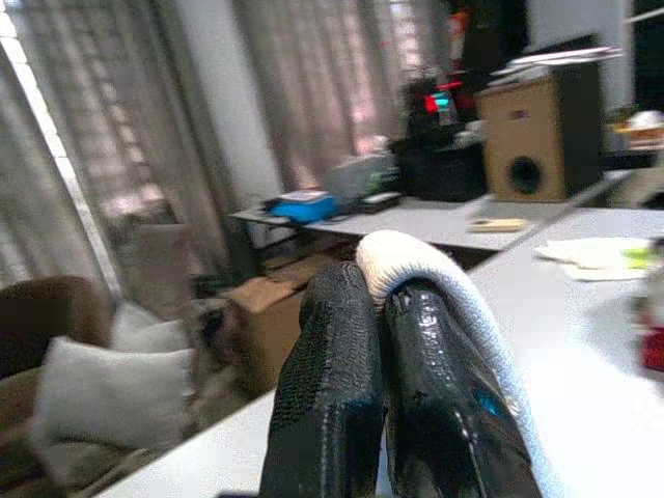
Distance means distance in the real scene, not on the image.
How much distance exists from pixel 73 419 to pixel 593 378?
103.6 centimetres

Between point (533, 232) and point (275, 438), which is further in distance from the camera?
point (533, 232)

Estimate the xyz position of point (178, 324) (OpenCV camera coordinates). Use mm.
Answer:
(-419, 195, 1115)

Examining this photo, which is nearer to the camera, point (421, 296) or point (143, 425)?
point (421, 296)

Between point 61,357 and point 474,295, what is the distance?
3.792 feet

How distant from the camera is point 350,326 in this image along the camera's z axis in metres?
0.069

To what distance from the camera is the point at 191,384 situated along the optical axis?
3.631ft

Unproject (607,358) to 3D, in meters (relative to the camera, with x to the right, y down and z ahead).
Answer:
(0.338, 0.135, 0.525)

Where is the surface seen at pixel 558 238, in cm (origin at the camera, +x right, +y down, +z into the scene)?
(47.2, -2.7, 89.8)

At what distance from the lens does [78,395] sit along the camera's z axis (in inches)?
37.41

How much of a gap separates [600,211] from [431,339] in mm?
1095

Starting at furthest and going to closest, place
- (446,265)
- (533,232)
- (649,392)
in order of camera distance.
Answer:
(533,232), (649,392), (446,265)

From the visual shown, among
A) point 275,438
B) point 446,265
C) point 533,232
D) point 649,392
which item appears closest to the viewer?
point 275,438

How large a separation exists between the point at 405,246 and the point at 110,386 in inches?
41.83

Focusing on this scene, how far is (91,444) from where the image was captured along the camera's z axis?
1016 millimetres

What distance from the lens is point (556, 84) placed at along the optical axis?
1.001 meters

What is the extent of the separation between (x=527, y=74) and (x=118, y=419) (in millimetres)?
1303

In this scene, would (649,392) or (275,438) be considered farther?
(649,392)

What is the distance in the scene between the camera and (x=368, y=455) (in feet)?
0.197

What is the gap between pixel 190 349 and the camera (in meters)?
1.113

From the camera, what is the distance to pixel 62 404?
950 mm

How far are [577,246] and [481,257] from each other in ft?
0.633

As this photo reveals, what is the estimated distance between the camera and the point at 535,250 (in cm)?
87.3
